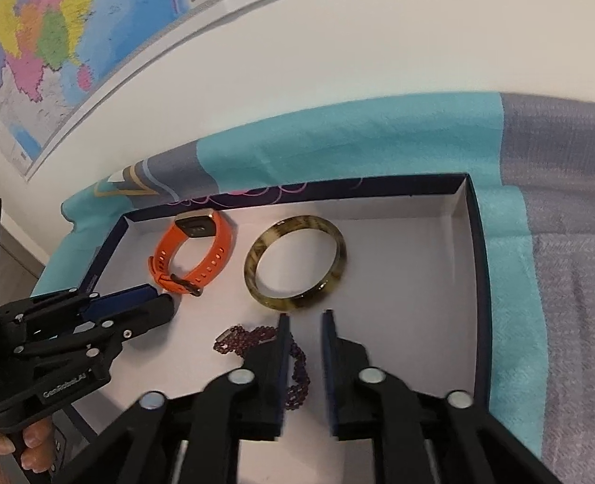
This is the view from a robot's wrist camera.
**Estimate, in the real 3D scene, the distance from the surface at column 160, row 92 to the surface at column 203, row 358. Answer in a sentence.**
The actual distance between the surface at column 160, row 92 and the surface at column 203, row 358 is close to 9.3 inches.

**Depth estimate for the surface at column 231, row 153, please. Answer in a sentence.**
Along the camera's viewing axis, the surface at column 231, row 153 is 9.4 inches out.

**Do you think the surface at column 278, row 88 or the surface at column 203, row 358 is closer to the camera? Answer in a sentence.**
Between the surface at column 278, row 88 and the surface at column 203, row 358, the lens is nearest to the surface at column 203, row 358.

**Estimate the distance from the camera to the surface at column 81, row 112. Answer in a sentence.**
Along the camera's viewing axis, the surface at column 81, row 112 is 10.4 inches out.

**Relative to the surface at column 406, row 181, how far back does the surface at column 160, row 92 sit? Answer in a sentence.**
Seen from the camera, the surface at column 160, row 92 lies further off than the surface at column 406, row 181 by about 3.4 inches.

**If you measured straight from the surface at column 231, row 153 to the surface at column 278, row 88 with a ruler, what would you get? Answer in a sentence.**
The direct distance between the surface at column 231, row 153 and the surface at column 278, row 88 works out to 2.7 inches.

